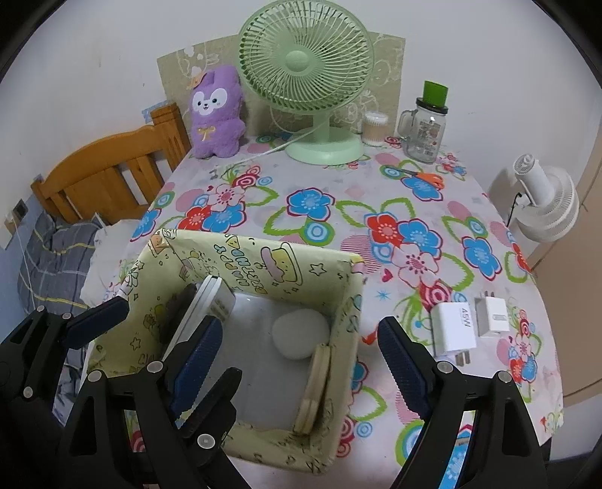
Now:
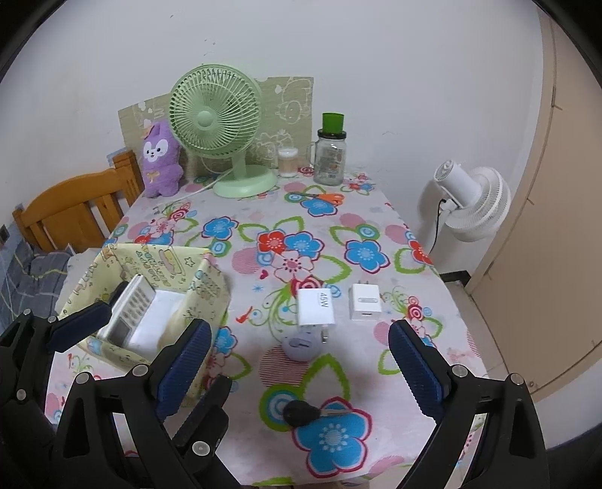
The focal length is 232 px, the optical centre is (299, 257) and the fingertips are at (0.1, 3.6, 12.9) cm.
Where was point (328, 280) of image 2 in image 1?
[455, 287]
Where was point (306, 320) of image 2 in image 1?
[453, 344]
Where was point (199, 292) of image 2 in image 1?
[354, 323]
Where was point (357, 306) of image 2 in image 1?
[492, 324]
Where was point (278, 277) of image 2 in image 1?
[403, 280]
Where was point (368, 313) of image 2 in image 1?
[498, 332]
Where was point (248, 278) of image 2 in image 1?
[369, 280]
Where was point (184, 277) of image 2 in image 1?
[298, 286]
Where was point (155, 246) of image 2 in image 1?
[256, 240]
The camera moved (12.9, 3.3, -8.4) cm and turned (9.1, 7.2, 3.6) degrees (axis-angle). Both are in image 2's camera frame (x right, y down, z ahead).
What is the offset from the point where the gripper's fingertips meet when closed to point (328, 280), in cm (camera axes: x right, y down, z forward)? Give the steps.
Same point in image 1: (455, 287)
Lens distortion: too large to triangulate
Depth by eye ≈ 34.8 cm
Right of the camera ≈ 4.5 cm
Down from the camera ≈ 3.4 cm
From the fingertips = (right, down, depth) − fingertips = (4.5, 3.4, 34.8) − (0.1, 3.6, 12.9) = (4.4, -0.2, 21.9) cm
Between the fingers? no
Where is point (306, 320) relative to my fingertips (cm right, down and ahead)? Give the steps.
Same point in image 1: (453, 344)
Lens distortion: too large to triangulate
Depth by eye ≈ 27.1 cm
Right of the camera ≈ 0.9 cm
Down from the camera ≈ 7.5 cm
From the fingertips = (right, down, depth) − fingertips = (0.9, 7.5, 27.1) − (0.1, 3.6, 12.9) = (0.8, 3.9, 14.2) cm
Between the fingers? no
